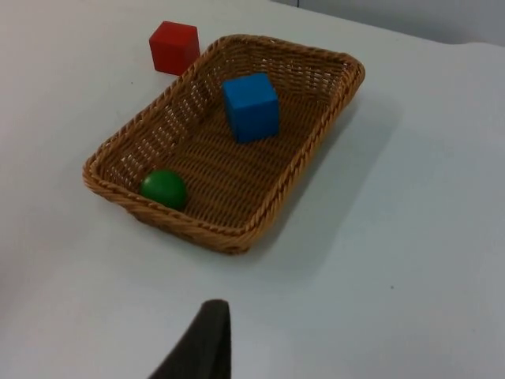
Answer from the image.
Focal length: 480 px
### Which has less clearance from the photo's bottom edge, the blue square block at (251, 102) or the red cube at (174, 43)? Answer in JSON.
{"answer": "the blue square block"}

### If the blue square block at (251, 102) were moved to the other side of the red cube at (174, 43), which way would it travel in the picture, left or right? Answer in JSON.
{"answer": "left"}

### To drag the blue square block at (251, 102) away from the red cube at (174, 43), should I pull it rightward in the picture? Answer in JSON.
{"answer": "yes"}

